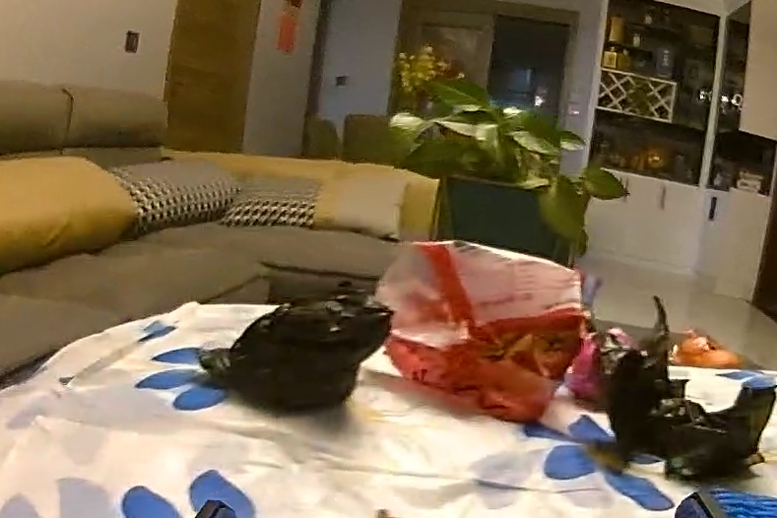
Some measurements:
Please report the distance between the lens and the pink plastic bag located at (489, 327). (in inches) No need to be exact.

15 in, roughly.

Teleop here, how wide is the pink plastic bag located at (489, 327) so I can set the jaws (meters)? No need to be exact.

About 0.13 m.

